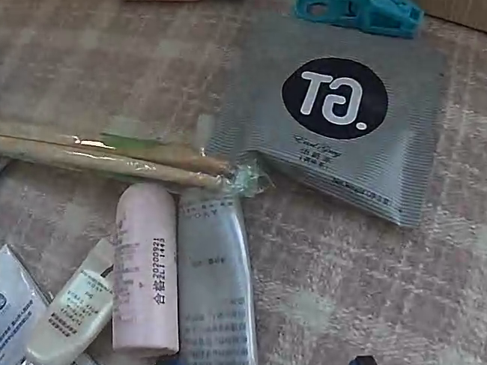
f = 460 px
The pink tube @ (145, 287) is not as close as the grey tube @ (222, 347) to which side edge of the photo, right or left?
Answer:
right
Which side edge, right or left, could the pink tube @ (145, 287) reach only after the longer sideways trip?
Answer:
right
